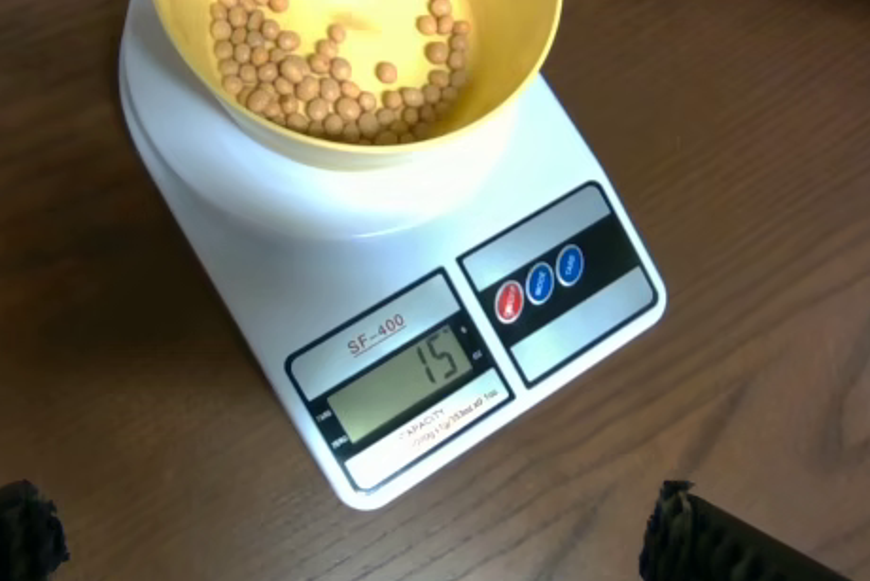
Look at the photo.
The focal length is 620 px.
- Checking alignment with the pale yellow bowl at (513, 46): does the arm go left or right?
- Right
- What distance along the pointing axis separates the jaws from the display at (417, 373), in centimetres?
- Roughly 11.6 cm
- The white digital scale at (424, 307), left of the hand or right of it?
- Right
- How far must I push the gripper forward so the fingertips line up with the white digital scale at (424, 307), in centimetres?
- Roughly 12.9 cm
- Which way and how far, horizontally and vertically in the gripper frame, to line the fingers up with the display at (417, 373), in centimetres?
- Right: 2.2 cm, down: 4.4 cm
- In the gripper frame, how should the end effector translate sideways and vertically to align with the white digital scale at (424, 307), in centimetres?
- Right: 2.5 cm, down: 2.4 cm
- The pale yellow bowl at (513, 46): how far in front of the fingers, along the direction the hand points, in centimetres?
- Roughly 13.9 cm
